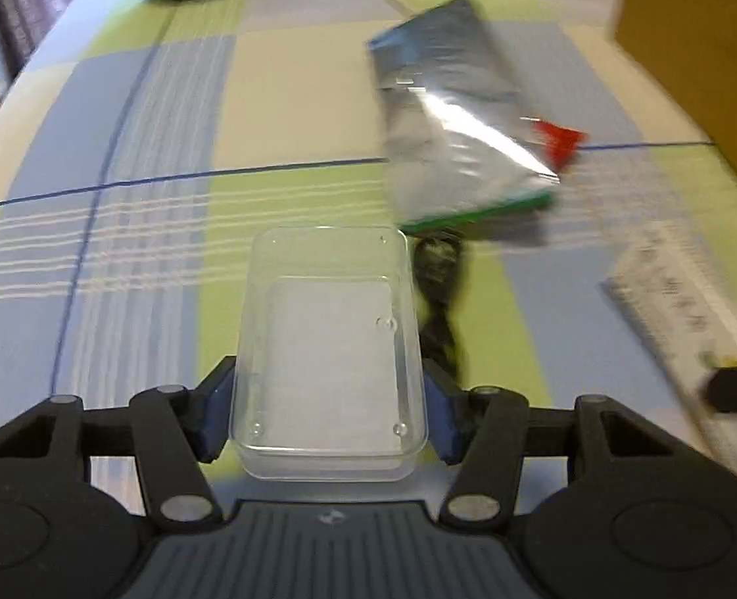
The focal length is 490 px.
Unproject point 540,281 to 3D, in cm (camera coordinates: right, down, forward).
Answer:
(8.5, -0.8, 23.3)

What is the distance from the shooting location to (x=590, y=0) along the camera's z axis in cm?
42.4

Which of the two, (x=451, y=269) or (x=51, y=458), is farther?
(x=451, y=269)

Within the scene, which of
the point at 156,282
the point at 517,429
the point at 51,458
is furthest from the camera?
the point at 156,282

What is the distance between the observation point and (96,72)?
0.33 meters

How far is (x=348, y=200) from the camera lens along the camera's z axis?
258 mm

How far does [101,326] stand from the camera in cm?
21.1

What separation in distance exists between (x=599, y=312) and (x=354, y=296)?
5.32 inches

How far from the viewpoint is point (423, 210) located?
24.1 cm

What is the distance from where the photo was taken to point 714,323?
17.9 centimetres

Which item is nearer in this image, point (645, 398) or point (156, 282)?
point (645, 398)

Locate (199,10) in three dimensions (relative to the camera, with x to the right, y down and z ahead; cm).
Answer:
(-15.4, -26.5, 37.9)

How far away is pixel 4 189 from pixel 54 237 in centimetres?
7.5

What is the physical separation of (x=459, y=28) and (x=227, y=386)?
0.25 meters

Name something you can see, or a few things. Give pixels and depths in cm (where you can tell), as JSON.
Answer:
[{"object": "checked tablecloth", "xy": [275, 93], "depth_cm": 30.7}, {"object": "clear plastic box", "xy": [331, 350]}]

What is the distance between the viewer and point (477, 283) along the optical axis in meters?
0.23

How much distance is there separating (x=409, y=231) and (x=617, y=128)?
0.19m

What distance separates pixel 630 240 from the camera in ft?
0.82
